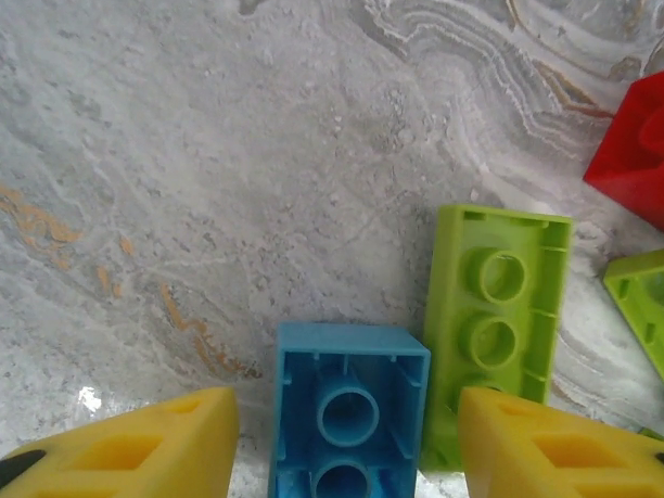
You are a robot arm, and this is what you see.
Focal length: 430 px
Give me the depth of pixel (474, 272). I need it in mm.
103 millimeters
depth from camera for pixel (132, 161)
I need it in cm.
10.1 centimeters
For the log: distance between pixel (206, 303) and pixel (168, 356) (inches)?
0.6 inches
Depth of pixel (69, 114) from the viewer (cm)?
9.8 centimeters
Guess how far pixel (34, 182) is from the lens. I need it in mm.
98 millimeters
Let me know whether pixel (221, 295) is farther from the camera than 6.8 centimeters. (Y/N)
Y
